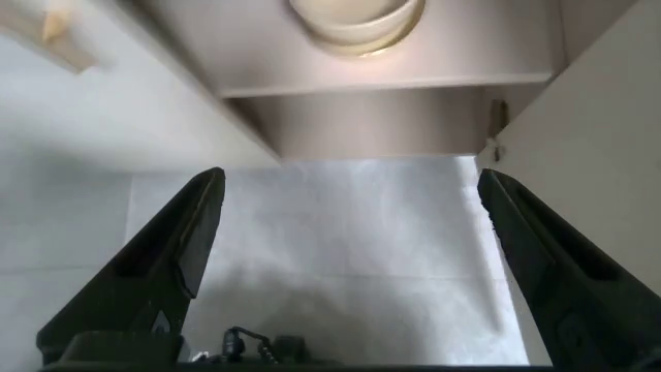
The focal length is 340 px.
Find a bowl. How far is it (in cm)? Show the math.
Position in the image: (347, 22)
Opposite edges: (305, 22), (410, 22)
Span in pixels = 410 − 305 = 105 px
Actual span ≈ 11.4 cm
Depth = focal length × actual span / span in pixels = 340 × 11.4 / 105 = 36.9 cm
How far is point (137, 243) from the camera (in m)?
0.084
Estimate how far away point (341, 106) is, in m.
0.673
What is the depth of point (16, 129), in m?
0.466
